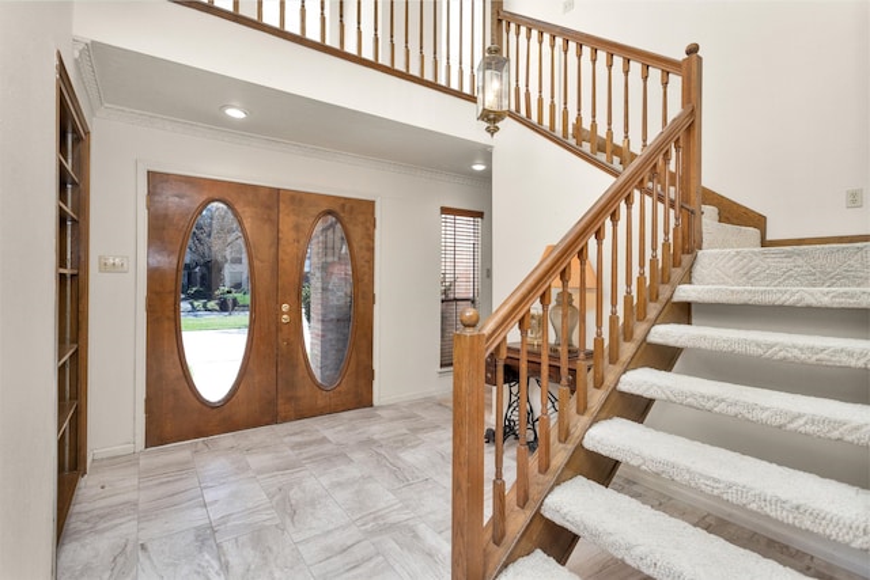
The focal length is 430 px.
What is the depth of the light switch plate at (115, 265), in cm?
299.0
